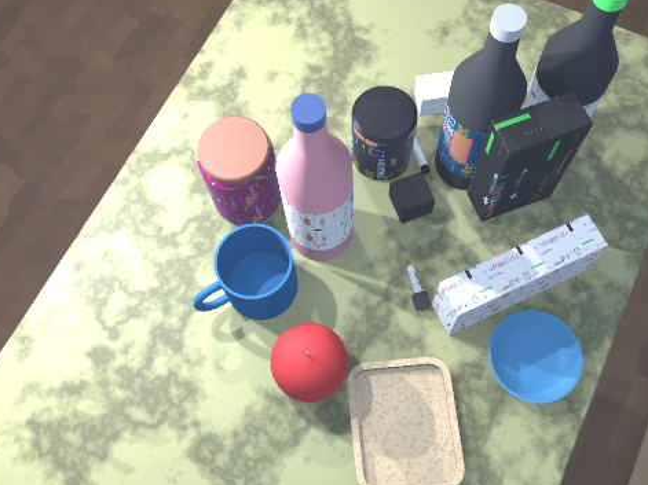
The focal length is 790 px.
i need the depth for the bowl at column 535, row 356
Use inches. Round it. 35
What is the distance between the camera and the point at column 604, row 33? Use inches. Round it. 29
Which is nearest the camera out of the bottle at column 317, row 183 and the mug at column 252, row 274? bottle
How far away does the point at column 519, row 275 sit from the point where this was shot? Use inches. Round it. 32
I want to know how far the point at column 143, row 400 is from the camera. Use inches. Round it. 35
